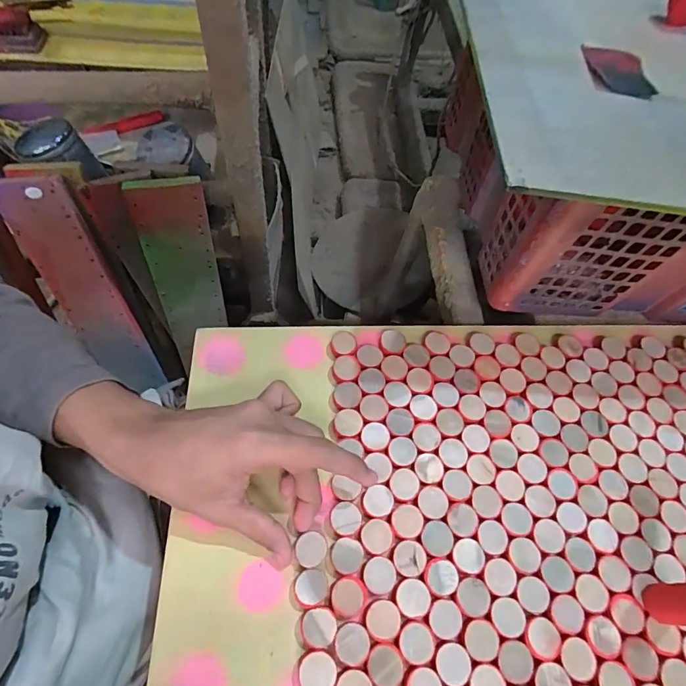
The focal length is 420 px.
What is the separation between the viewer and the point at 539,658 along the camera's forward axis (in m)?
0.26

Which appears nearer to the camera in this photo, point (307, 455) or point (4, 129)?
point (307, 455)

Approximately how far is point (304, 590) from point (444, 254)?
1.133 feet

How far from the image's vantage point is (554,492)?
0.30 meters

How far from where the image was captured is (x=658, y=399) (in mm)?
344

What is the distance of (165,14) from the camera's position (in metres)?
0.73

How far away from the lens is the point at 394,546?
0.28m

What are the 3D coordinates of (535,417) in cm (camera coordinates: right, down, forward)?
(15.3, 5.9, 33.0)

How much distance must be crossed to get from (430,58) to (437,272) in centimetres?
147.2

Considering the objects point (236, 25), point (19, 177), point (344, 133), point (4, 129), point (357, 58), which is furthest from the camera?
point (357, 58)

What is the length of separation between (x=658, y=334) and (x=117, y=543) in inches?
20.08

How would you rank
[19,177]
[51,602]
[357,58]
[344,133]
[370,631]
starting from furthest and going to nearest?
[357,58]
[344,133]
[19,177]
[51,602]
[370,631]

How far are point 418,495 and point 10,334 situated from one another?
1.021 feet

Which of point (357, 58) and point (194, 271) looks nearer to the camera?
point (194, 271)

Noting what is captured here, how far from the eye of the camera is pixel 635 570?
0.923 feet

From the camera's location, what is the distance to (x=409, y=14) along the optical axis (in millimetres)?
1146

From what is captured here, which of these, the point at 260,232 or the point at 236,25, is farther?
the point at 260,232

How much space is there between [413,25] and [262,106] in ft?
2.35

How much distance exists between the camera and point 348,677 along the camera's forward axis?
24.4 cm

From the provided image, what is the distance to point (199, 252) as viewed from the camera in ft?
1.94

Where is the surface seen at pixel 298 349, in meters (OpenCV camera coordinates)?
(-0.038, 0.006, 0.354)

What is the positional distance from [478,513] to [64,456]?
0.33 m

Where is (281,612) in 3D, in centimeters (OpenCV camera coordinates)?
(-3.9, 17.2, 26.5)
